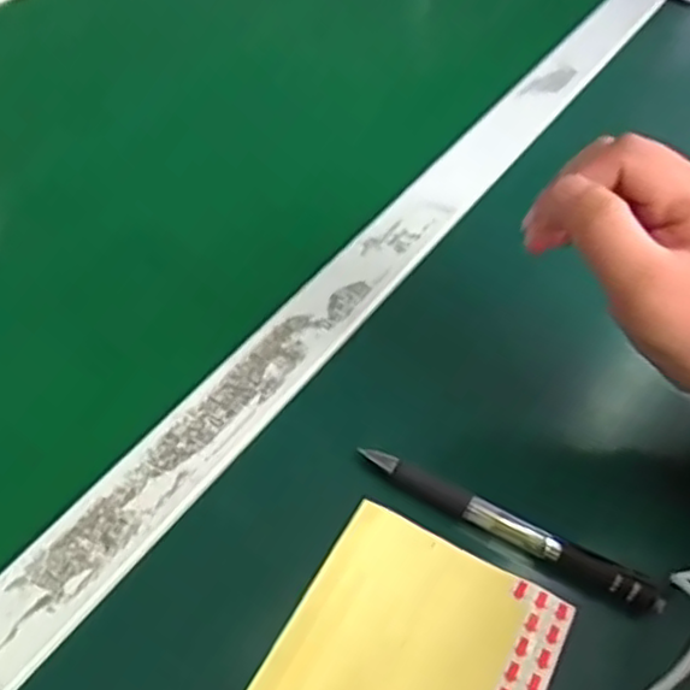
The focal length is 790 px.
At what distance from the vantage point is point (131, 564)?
1.080 feet

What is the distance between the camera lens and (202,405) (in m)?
0.391

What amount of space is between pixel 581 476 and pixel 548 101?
1.041ft

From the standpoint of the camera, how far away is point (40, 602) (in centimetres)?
30.8

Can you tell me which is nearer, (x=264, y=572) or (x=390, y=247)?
(x=390, y=247)

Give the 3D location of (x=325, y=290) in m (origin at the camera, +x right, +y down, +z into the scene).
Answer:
(-0.013, -0.030, 0.461)

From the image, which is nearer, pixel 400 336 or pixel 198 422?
pixel 198 422

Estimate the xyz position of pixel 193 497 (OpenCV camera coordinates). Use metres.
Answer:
(-0.070, 0.071, 0.354)

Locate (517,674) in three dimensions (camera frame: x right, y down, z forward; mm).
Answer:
(68, 133, 319)

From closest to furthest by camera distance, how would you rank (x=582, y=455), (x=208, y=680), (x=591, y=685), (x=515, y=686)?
(x=515, y=686)
(x=591, y=685)
(x=582, y=455)
(x=208, y=680)

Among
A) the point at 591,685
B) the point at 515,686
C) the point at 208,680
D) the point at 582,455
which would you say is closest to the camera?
the point at 515,686

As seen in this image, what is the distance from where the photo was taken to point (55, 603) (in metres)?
0.309

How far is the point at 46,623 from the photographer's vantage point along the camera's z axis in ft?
0.994

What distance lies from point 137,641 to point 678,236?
18.32 inches

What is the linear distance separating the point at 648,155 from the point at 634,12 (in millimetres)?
530

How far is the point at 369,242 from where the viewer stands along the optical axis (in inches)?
19.48

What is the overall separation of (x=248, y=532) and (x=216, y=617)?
71 millimetres

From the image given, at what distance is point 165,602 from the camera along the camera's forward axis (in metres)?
0.591

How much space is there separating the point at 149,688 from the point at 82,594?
11.90 inches

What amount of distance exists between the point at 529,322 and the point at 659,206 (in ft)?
0.733

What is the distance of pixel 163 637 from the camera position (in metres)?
0.583

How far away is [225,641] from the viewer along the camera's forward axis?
594 mm

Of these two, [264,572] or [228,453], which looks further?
[264,572]
